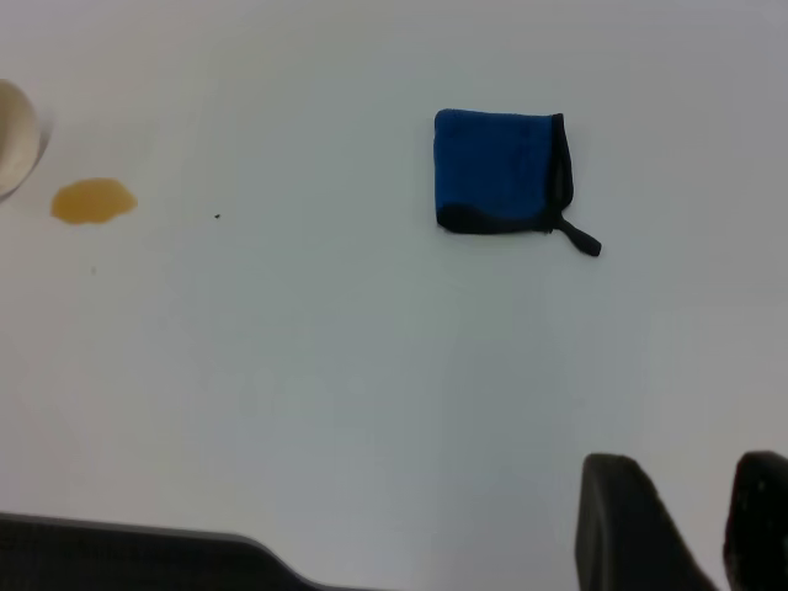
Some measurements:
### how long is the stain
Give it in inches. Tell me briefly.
Lengthwise, the stain comes in at around 2.6 inches.

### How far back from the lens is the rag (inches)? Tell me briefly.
From the lens, the rag is about 23.6 inches away.

